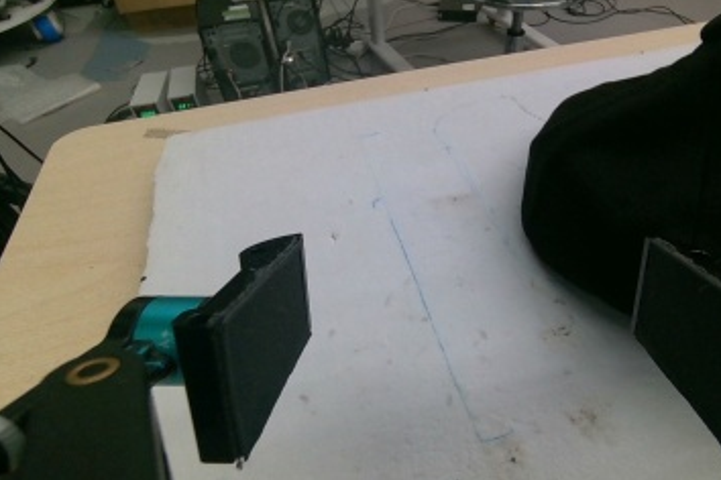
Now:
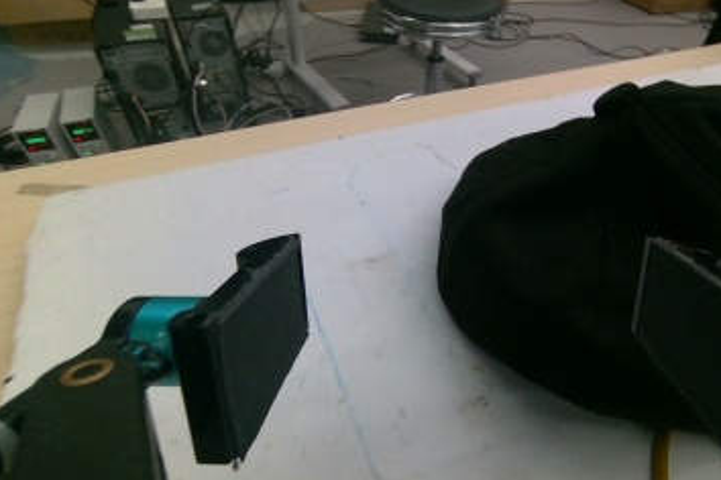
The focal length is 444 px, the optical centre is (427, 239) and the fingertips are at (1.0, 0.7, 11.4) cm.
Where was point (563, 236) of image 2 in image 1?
[659, 164]
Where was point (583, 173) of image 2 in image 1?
[685, 99]
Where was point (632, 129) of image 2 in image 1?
out of view
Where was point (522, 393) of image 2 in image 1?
[606, 326]
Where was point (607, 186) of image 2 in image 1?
[711, 112]
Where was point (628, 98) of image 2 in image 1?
out of view
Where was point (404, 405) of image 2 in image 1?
[485, 328]
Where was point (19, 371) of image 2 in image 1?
[150, 274]
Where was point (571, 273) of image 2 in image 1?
[667, 200]
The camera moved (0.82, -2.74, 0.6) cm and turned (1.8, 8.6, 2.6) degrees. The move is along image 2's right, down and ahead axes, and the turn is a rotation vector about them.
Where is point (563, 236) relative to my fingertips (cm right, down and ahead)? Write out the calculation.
Match in image 1: (659, 164)
Lens distortion: small
Without the rotation = (659, 164) rotated by (-1.8, -8.6, -2.6) degrees = (576, 174)
Shift in y = 174 - 236 = -62 px
Pixels from centre = 174 - 239 = -65 px
Depth = (focal length * move down - pixels from centre * move ahead) / shift = (444 * (-2.74) - (-65) * 0.6) / (-62) = (-1216.56 - (-39)) / (-62) = -1177.56 / (-62) = 19.0 cm
Right of the camera = (x - centre x) * depth / focal length = (563 - 427) * 19.0 / 444 = 5.8 cm
Down from the camera = (y - centre y) * depth / focal length = (236 - 239) * 19.0 / 444 = -0.1 cm
Offset = (right, down, depth) - fingertips = (5.8, -0.1, 19.0) - (1.0, 0.7, 11.4) = (4.8, -0.8, 7.6) cm
Would the fingertips close on that exact spot? no
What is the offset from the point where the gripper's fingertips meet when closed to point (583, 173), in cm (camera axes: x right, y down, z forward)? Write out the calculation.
Match in image 1: (685, 99)
Lens distortion: small
Without the rotation = (685, 99) rotated by (-1.8, -8.6, -2.6) degrees = (595, 114)
Shift in y = 114 - 173 = -59 px
Pixels from centre = 114 - 239 = -125 px
Depth = (focal length * move down - pixels from centre * move ahead) / shift = (444 * (-2.74) - (-125) * 0.6) / (-59) = (-1216.56 - (-75)) / (-59) = -1141.56 / (-59) = 19.3 cm
Right of the camera = (x - centre x) * depth / focal length = (583 - 427) * 19.3 / 444 = 6.8 cm
Down from the camera = (y - centre y) * depth / focal length = (173 - 239) * 19.3 / 444 = -2.9 cm
Offset = (right, down, depth) - fingertips = (6.8, -2.9, 19.3) - (1.0, 0.7, 11.4) = (5.8, -3.6, 7.9) cm
Would the fingertips close on that exact spot? no
